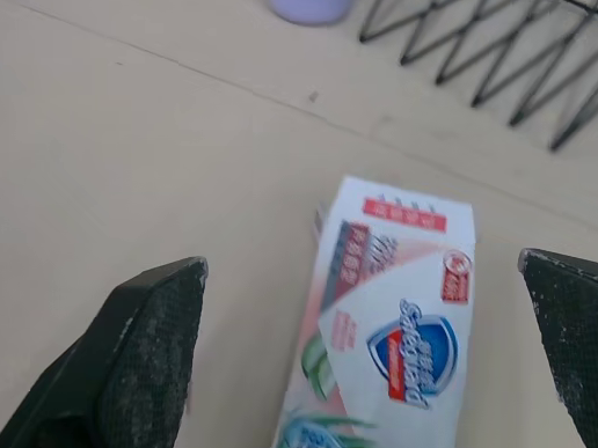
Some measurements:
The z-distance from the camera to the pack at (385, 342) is 14.2 cm.
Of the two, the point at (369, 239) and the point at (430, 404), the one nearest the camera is the point at (430, 404).
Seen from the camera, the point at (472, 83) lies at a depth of 28.1 cm.
